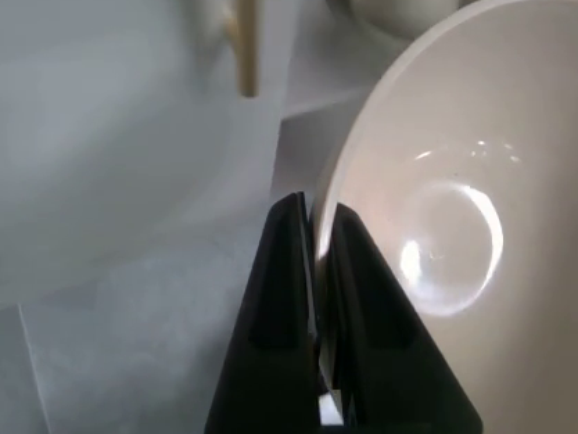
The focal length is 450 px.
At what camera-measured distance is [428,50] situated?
125 mm

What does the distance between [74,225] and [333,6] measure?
1.120 feet

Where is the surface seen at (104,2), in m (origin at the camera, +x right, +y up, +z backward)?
(-0.081, 0.094, -0.200)

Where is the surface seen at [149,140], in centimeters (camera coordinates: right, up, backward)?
(-10.5, 5.7, -33.9)

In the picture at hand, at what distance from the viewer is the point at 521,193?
17.5 cm

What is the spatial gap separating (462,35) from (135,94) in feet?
0.676

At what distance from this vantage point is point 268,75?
0.322 m

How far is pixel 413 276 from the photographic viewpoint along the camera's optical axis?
17.1 centimetres

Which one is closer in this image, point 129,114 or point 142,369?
point 129,114

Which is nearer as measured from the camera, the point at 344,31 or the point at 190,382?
the point at 344,31

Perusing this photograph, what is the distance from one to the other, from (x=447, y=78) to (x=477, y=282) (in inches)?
3.17

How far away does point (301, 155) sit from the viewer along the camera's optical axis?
0.741 metres

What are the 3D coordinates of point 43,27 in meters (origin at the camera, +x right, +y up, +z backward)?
(-0.108, 0.083, -0.198)

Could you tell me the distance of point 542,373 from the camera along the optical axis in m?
0.165

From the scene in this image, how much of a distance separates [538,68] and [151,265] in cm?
71.2

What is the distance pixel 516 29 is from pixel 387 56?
36.2 cm

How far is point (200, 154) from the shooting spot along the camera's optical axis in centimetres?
40.2

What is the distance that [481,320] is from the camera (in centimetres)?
17.6

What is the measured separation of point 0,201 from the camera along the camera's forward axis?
0.331m

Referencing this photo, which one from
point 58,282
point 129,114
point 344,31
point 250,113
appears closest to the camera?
point 129,114

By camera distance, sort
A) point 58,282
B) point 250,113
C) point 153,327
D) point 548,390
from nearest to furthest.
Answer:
point 548,390
point 250,113
point 58,282
point 153,327

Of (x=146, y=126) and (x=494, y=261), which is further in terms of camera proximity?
(x=146, y=126)

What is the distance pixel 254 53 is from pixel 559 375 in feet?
0.641
